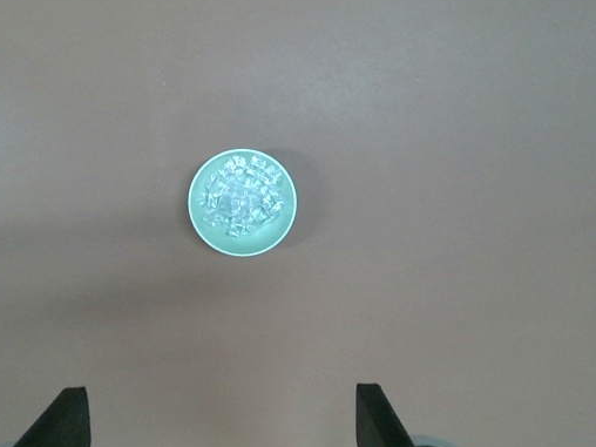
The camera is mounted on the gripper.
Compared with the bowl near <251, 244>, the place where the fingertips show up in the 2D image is lower.
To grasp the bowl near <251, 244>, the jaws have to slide right.
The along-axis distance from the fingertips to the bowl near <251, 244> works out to 428 mm.
